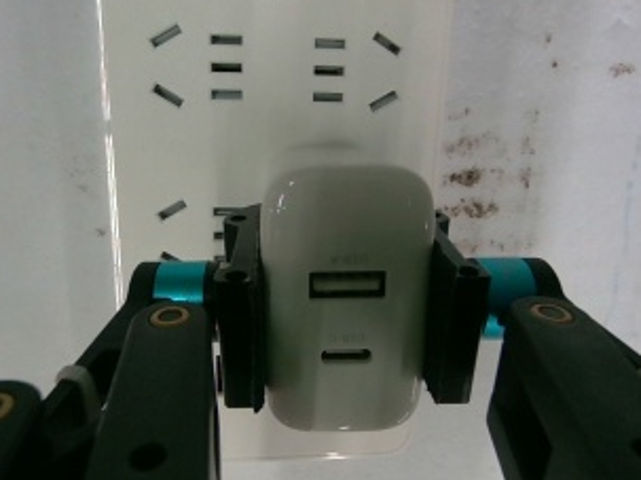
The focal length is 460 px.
> The white USB charger near (x=348, y=218) nearer to the lens than the spot at (x=187, y=417)? Return a boolean.
False
> Estimate depth: the spot at (x=443, y=197). (in cm) No need to be exact. Leave out the unit.
16
> Measure how far the white USB charger near (x=348, y=218) and the spot at (x=229, y=394) are from each other. (in cm) No need to be exact. Leave out the unit.
4
> Compare the depth of the spot at (x=155, y=75) and the spot at (x=513, y=379). Which is farther?
spot at (x=155, y=75)
> how far away is the spot at (x=525, y=462) from the spot at (x=443, y=197)
(in cm) No need to be exact. Leave out the unit.
10
